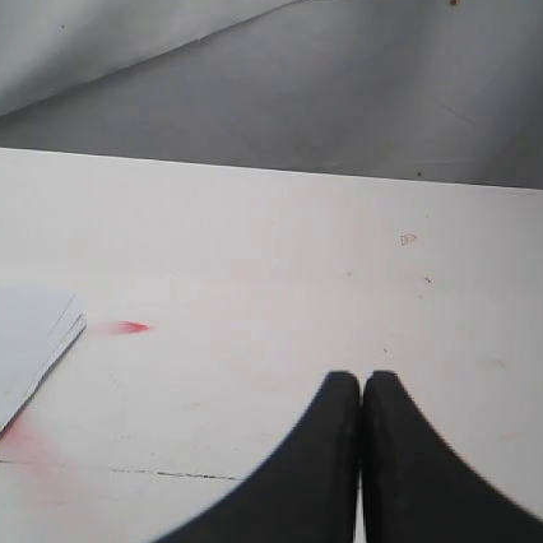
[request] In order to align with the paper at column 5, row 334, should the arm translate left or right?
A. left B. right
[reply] A
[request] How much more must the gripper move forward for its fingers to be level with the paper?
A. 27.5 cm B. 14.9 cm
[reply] A
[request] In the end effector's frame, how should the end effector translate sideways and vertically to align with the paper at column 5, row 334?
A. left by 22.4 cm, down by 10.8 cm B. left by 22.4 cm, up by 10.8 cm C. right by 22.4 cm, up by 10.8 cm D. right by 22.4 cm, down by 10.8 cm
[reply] A
